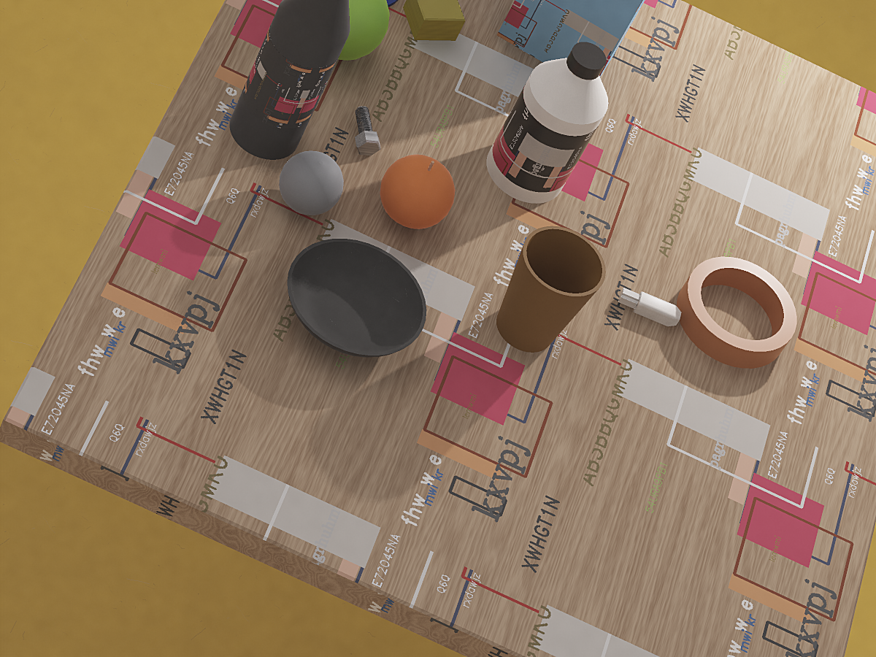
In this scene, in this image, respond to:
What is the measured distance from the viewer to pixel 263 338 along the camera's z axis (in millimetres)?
2274

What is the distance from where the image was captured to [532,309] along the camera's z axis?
2311 mm

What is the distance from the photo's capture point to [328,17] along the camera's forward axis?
7.465 feet

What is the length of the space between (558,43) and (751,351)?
34.0cm

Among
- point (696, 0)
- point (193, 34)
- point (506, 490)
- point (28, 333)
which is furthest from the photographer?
point (696, 0)

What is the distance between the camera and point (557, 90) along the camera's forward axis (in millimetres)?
2380

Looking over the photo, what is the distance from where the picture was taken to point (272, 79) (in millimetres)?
2324

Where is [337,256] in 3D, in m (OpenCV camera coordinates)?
(-0.080, -0.058, 2.330)

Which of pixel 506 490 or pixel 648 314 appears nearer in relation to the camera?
pixel 506 490

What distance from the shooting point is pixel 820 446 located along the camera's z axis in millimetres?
2404

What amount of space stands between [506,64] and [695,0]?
1.249 m

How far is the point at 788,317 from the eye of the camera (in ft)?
8.034

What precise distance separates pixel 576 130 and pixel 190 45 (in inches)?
43.37

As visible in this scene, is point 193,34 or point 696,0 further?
point 696,0

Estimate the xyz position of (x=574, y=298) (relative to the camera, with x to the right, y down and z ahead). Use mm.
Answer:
(107, -23, 2291)

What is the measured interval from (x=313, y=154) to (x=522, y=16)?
11.84 inches

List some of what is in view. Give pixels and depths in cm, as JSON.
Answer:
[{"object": "ball", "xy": [311, 182], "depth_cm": 232.8}, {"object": "plug", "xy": [651, 307], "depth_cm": 241.6}]

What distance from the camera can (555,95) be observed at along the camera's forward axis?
2380 millimetres
